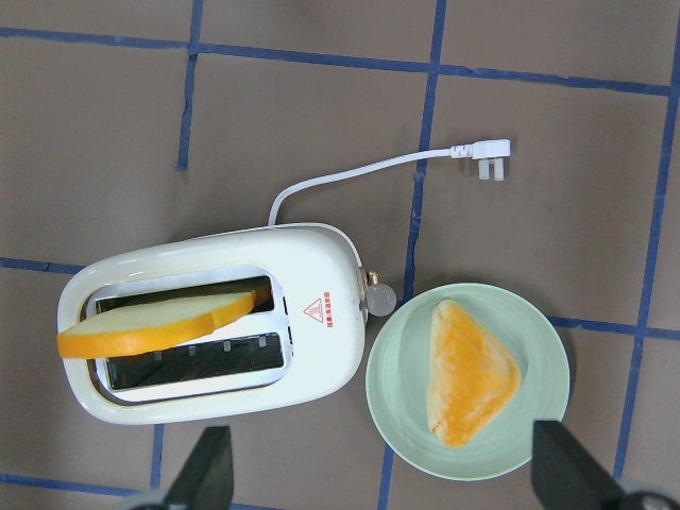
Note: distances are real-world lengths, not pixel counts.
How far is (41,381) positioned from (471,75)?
0.546 meters

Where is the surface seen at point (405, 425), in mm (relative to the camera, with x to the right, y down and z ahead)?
(64, 174, 503)

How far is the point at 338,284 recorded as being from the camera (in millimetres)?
347

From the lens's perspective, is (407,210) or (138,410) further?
(407,210)

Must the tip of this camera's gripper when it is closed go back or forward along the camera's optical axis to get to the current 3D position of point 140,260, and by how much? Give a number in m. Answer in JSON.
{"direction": "forward", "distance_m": 0.188}

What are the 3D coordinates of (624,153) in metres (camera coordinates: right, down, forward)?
(0.276, -0.099, 0.482)

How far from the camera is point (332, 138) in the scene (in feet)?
1.621

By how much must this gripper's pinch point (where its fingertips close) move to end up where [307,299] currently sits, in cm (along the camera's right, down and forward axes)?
(-3.6, -2.7, 18.6)

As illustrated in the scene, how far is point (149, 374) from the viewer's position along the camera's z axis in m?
0.377

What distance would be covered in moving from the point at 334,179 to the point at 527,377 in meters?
0.277

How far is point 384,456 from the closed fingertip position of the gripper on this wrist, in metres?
0.387

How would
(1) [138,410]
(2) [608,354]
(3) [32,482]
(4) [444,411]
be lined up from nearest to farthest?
(1) [138,410], (4) [444,411], (2) [608,354], (3) [32,482]

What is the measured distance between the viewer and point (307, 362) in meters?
0.350

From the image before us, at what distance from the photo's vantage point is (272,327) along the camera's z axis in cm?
35.3

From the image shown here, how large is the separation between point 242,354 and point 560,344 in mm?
299

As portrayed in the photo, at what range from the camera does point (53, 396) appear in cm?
52.7

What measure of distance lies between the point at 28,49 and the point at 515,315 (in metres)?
0.559

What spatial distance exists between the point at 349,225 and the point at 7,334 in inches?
15.01

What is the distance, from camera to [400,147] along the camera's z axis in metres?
0.492

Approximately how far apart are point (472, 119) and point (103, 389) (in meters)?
0.401

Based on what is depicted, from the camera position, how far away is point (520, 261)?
0.493m

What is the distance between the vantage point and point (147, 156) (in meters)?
0.504

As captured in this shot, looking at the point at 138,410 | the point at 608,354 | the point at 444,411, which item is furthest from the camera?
the point at 608,354

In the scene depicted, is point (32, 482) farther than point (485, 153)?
Yes

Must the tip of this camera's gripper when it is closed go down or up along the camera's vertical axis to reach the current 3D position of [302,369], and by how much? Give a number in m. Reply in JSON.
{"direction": "down", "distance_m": 0.024}

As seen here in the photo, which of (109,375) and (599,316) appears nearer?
(109,375)

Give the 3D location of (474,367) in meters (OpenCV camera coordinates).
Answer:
(0.121, 0.103, 0.454)
